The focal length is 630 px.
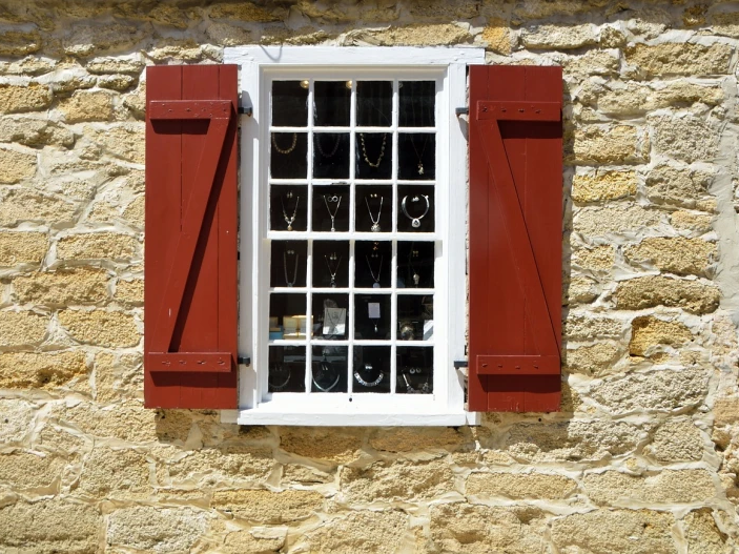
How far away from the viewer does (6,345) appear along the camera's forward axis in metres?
3.19

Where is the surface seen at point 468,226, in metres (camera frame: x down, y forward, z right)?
(-0.25, 3.13, 0.49)

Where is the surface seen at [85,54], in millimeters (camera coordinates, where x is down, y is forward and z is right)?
(-1124, 3196, -1432)

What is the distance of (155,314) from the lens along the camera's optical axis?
308 cm

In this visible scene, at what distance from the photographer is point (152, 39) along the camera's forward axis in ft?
10.5

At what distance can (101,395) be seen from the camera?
3.18 metres

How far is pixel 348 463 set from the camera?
3158 mm

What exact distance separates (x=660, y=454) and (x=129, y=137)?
3.07m

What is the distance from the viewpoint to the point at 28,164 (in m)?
3.20

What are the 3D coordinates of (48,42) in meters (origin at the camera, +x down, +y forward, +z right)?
(-1.19, 3.21, -1.63)

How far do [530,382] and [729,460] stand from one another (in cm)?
105

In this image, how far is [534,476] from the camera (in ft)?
10.3

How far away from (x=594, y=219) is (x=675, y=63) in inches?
34.1

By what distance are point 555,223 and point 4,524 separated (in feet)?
10.2

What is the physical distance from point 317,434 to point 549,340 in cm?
123

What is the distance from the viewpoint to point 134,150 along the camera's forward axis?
3.18 metres

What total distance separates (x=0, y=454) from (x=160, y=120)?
1.86 meters

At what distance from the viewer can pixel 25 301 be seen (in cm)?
319
